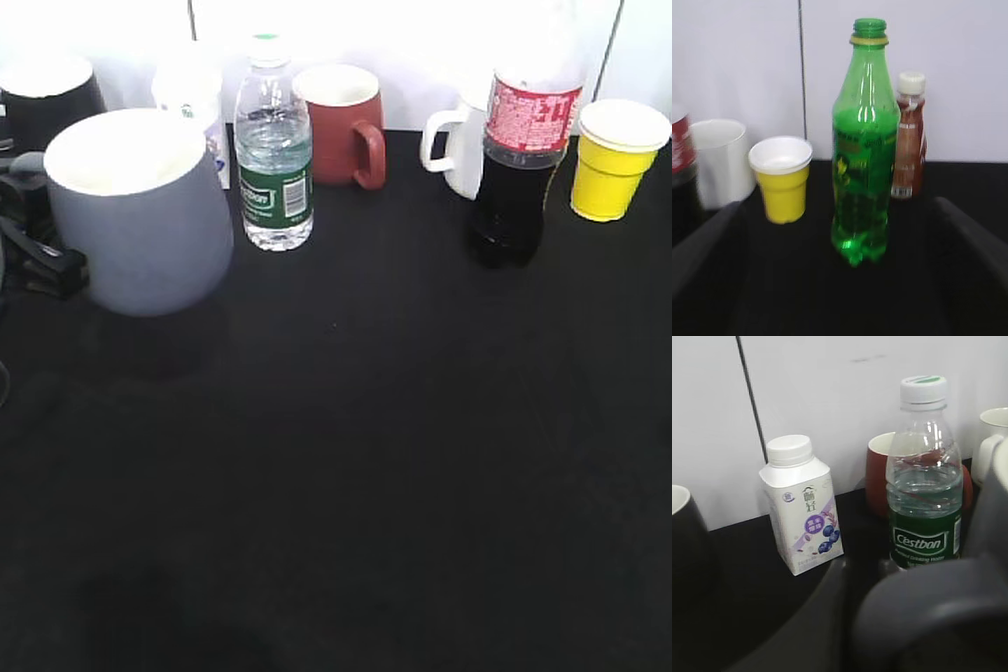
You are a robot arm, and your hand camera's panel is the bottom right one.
Q: Is the spot at (719,366) nearer to the camera than the spot at (757,472), or the other way round? Answer in a sentence.
A: Comparing how far the spot at (757,472) and the spot at (719,366) are from the camera, the nearer is the spot at (719,366).
Q: checking depth order, the spot at (766,429) or the small milk carton at pixel (803,505) nearer the camera? Answer in a sentence.
A: Weighing the spot at (766,429) against the small milk carton at pixel (803,505) for camera distance, the nearer is the small milk carton at pixel (803,505).
Q: Is the spot at (817,532) nearer than 13 cm to the camera or not?
A: No
Q: How far from the camera would you say the spot at (922,387) is in centimeters? Answer in a sentence.
A: The scene depth at the spot at (922,387) is 22.1 cm.
Q: Which of the spot at (787,512) and the spot at (801,422) is at the front, depth-wise? Answer in a sentence.
A: Between the spot at (787,512) and the spot at (801,422), the lens is nearest to the spot at (787,512).
Q: How far is the small milk carton at pixel (803,505) to the spot at (757,472) in centimeters? Answer in a sentence.
A: The small milk carton at pixel (803,505) and the spot at (757,472) sit about 12.8 cm from each other.
Q: distance between the spot at (817,532) and the spot at (766,429) in centimeters? Reply in plain English.
A: Straight-line distance, the spot at (817,532) to the spot at (766,429): 14.5 cm.
